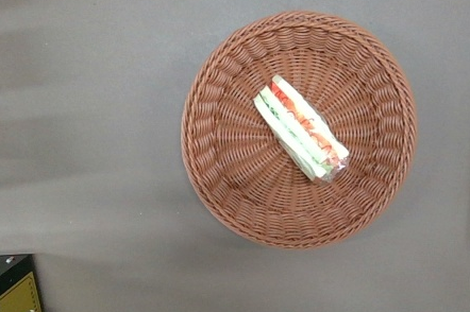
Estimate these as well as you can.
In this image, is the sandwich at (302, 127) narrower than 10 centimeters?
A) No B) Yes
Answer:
B
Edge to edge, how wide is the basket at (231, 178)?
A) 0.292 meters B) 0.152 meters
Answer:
A
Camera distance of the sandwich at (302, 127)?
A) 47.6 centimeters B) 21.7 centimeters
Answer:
A
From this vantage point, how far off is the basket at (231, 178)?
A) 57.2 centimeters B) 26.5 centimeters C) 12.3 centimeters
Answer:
A
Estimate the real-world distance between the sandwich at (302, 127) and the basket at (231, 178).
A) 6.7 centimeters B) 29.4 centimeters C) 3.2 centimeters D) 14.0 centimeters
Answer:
D
